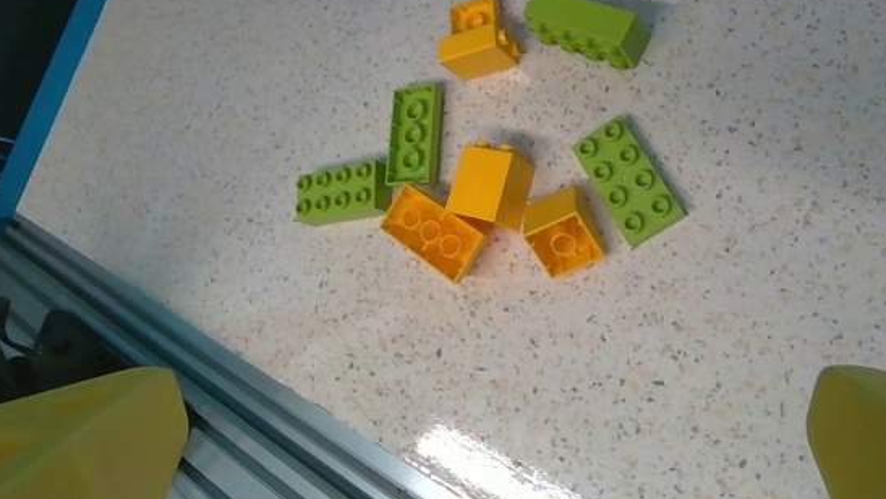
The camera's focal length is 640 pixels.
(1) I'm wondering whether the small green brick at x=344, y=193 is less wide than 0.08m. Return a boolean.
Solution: true
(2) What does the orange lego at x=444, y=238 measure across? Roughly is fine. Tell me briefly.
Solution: The estimated width of the orange lego at x=444, y=238 is 0.03m.
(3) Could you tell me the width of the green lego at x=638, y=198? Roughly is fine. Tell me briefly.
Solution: To fit around the green lego at x=638, y=198, the fingers should spread 0.03m.
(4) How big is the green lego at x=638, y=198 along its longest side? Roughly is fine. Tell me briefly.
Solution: Physically, the green lego at x=638, y=198 is about 0.06m in length.
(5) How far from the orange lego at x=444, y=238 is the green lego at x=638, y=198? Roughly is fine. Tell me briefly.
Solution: Going straight from the green lego at x=638, y=198 to the orange lego at x=444, y=238 covers 0.11m.
